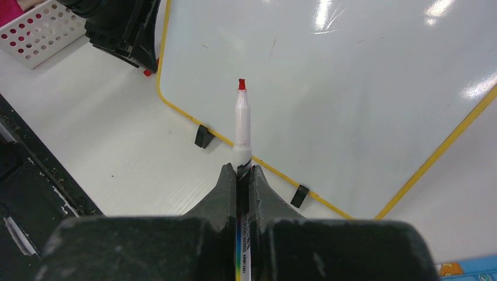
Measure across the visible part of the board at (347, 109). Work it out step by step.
Actual size ≈ 33.5 cm
Edge pixels: (177, 109), (473, 109)
Apparent size = 473 - 177 = 296 px
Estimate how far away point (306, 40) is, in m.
0.254
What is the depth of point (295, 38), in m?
0.259
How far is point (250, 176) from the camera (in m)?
0.121
